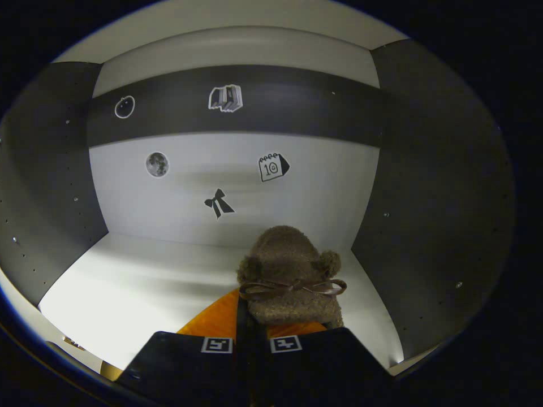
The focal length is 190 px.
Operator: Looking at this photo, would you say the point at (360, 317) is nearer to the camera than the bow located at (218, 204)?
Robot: Yep.
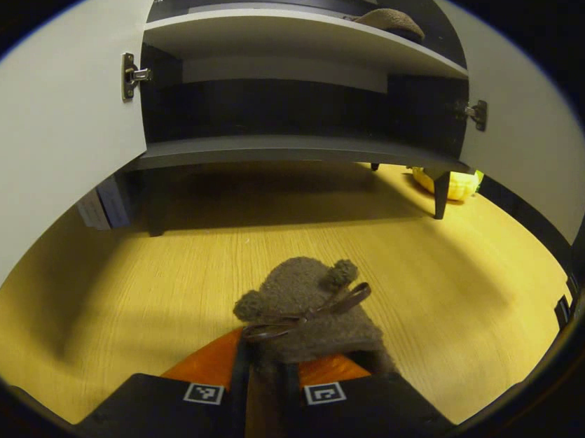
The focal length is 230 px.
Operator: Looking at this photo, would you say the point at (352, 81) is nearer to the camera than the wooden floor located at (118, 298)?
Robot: Nope.
